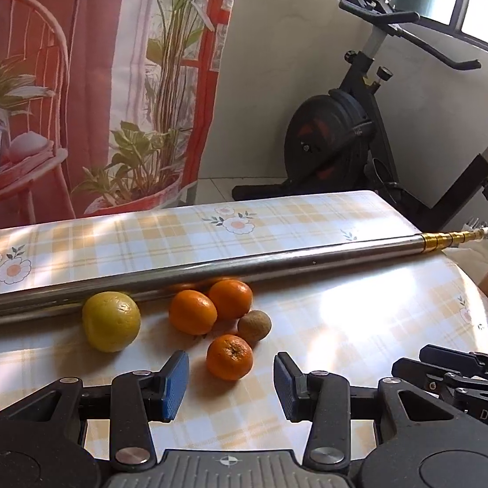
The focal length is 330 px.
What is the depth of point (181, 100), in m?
0.77
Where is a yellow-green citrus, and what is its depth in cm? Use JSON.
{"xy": [110, 320], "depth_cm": 23.3}
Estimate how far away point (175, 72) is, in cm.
69.4
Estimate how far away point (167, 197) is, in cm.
94.4
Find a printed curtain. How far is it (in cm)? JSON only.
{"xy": [14, 93], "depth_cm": 40.0}
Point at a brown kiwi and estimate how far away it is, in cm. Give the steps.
Location: (254, 327)
Edge pixels: (243, 316), (265, 337)
Size in pixels = √((265 - 243)² + (337 - 316)²) = 30 px
True size ≈ 2.6 cm
Distance from the camera = focal length × true size / size in pixels = 330 × 2.6 / 30 = 28.6 cm
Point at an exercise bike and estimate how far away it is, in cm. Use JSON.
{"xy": [360, 127], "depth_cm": 96.6}
